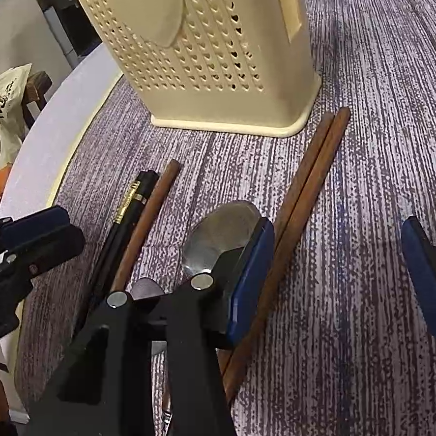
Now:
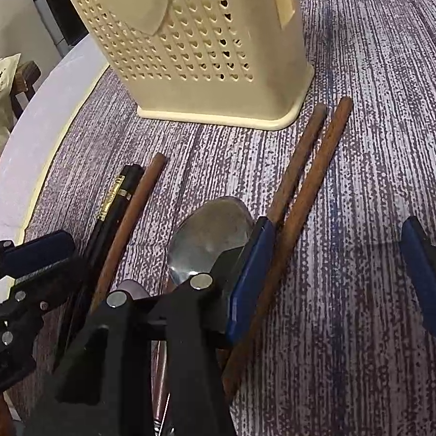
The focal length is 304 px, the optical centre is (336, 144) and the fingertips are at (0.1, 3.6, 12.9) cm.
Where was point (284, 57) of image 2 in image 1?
[292, 68]
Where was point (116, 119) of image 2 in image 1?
[130, 127]
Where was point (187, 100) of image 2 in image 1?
[200, 109]
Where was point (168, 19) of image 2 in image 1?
[182, 33]
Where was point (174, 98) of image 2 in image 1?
[187, 107]
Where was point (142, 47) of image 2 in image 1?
[156, 59]
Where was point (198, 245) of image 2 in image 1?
[211, 247]
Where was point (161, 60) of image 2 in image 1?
[175, 71]
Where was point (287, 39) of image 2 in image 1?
[294, 51]
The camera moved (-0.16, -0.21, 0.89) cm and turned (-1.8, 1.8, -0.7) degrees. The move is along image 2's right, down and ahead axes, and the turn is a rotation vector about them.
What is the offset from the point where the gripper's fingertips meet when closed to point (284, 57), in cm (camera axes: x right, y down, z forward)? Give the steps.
Match in image 1: (292, 68)
Lens distortion: small
Corrected for the turn = (292, 68) rotated by (1.8, -1.8, 0.7) degrees = (283, 57)
Parallax in x = 283 - 284 = -1 px, too small to triangulate
Depth by eye ~ 15.5 cm
Right of the camera ~ -2.8 cm
Down from the camera ~ -4.6 cm
From the fingertips = (right, down, depth) - fingertips = (-2.8, -4.6, 15.5) - (0.1, 3.6, 12.9) = (-2.9, -8.2, 2.6) cm
Would closing now pinch that exact spot? no
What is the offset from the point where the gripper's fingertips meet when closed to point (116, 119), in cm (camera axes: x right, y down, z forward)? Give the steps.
Match in image 1: (130, 127)
Lens distortion: too large to triangulate
Depth by eye ~ 19.9 cm
Right of the camera ~ -18.0 cm
Down from the camera ~ -2.1 cm
From the fingertips = (right, down, depth) - fingertips = (-18.0, -2.1, 19.9) - (0.1, 3.6, 12.9) = (-18.1, -5.7, 7.0) cm
Would closing now pinch that exact spot? no
